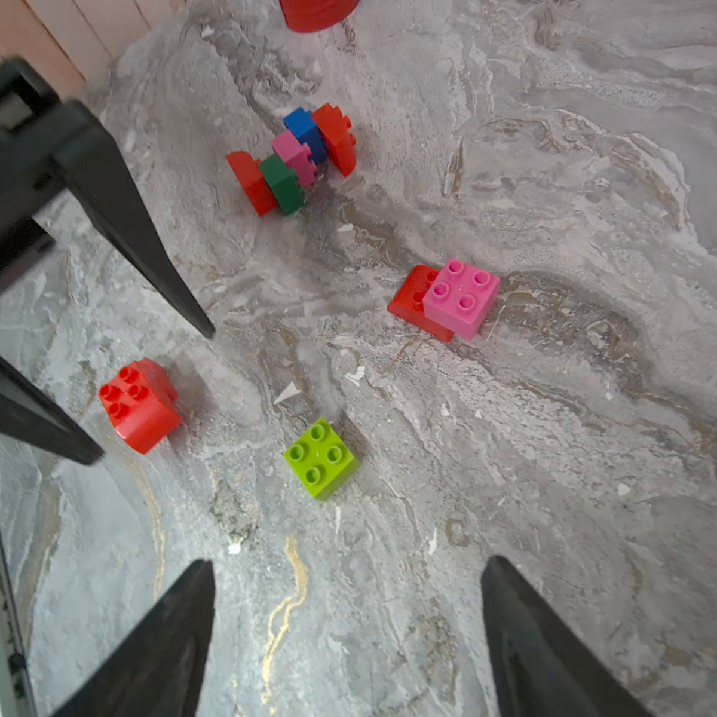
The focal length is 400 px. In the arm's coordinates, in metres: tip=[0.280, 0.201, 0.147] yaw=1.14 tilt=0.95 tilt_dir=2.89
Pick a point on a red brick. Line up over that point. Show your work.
Red brick: pixel (139, 404)
Where the gripper would land: (414, 577)
Error right in the picture ≈ -0.165 m
Error up in the picture ≈ 0.089 m
Picture right, in the arm's axes = (cos(yaw), sin(yaw)) = (cos(1.14), sin(1.14)) = (0.418, 0.909)
Picture up, in the arm's axes = (-sin(yaw), cos(yaw)) = (-0.909, 0.418)
Move = error right · picture right + error up · picture up = -0.165 · (0.418, 0.909) + 0.089 · (-0.909, 0.418) = (-0.150, -0.113) m
New position = tip + move = (0.280, 0.201) + (-0.150, -0.113) = (0.130, 0.088) m
Length of the move = √((-0.150)² + (-0.113)²) = 0.188 m
Lined up to begin with (within 0.02 m)? 0.188 ≥ 0.02, so no
